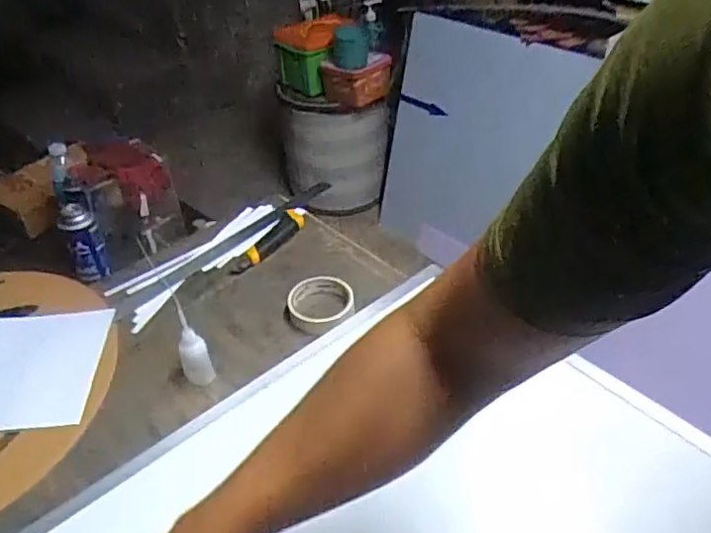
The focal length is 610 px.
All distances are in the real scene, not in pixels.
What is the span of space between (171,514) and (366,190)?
5.609 feet

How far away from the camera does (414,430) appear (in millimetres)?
408

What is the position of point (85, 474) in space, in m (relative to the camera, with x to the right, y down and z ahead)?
(-0.294, 0.224, 0.680)

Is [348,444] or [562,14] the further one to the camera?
[562,14]

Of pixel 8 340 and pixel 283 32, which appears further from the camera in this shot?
pixel 283 32

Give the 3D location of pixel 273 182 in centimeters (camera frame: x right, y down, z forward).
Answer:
(-29.2, -30.0, 216.9)

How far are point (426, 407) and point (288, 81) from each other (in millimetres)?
1764

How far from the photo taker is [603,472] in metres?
0.641

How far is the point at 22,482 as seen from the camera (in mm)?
672

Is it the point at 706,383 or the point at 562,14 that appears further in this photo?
the point at 562,14

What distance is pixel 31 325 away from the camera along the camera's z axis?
838mm

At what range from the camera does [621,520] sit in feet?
2.082

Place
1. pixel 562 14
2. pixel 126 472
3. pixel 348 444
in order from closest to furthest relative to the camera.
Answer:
pixel 348 444 < pixel 126 472 < pixel 562 14

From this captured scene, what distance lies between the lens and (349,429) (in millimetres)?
402

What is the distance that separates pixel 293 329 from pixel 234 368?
0.318ft

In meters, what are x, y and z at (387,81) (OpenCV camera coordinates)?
(0.107, -0.622, 2.030)

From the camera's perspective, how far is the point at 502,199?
7.541 feet

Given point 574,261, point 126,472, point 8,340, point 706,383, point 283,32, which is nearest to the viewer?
point 574,261

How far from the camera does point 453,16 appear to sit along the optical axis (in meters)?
1.812

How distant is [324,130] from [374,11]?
436 mm

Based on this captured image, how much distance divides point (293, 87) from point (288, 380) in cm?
151.6

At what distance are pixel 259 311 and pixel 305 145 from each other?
122.1 cm

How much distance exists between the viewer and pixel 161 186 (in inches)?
42.48
